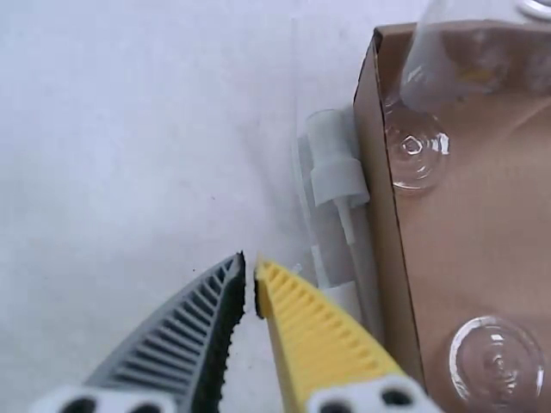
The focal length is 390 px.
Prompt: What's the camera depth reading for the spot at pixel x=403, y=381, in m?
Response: Around 0.077 metres.

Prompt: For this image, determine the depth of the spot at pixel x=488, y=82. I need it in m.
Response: Looks like 0.178 metres.

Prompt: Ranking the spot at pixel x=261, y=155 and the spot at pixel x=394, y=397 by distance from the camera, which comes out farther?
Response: The spot at pixel x=261, y=155 lies farther out.

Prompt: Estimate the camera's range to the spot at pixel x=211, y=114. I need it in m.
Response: It's about 0.190 metres away.

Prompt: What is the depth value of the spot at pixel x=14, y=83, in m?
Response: I'd estimate 0.196 metres.

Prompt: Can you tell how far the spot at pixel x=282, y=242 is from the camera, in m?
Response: It's about 0.172 metres away.

